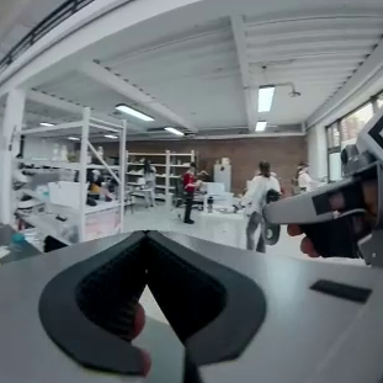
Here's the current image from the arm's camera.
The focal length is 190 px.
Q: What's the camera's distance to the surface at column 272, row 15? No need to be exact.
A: It's roughly 1.3 metres from the lens.
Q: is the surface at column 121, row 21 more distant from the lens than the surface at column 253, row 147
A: No.
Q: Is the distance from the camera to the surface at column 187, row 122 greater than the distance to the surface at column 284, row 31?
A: Yes.
